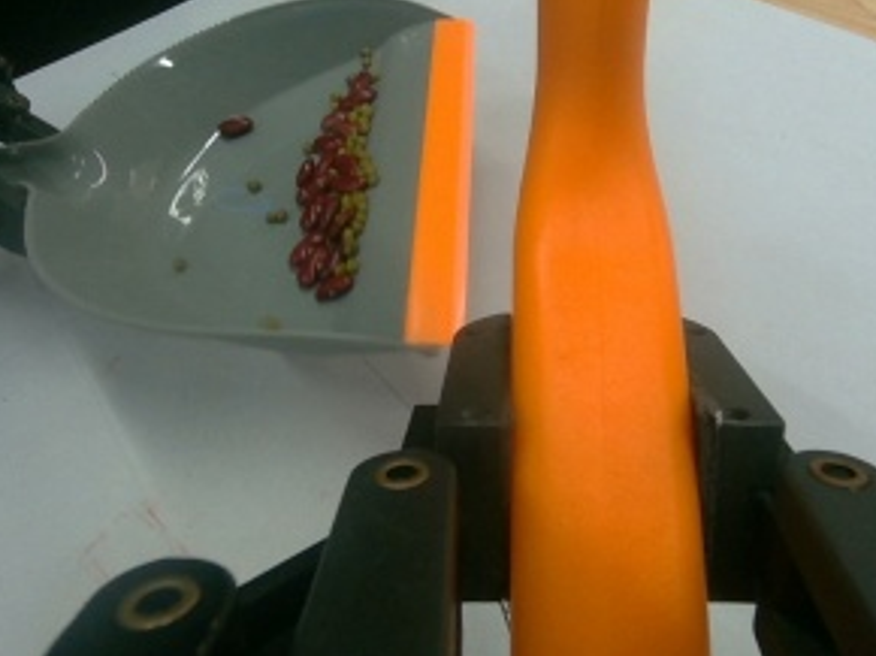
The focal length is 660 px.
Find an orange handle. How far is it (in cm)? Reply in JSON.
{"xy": [608, 557], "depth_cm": 7.4}
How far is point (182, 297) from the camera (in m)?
0.229
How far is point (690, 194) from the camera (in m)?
0.287
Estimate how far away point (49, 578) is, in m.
0.220
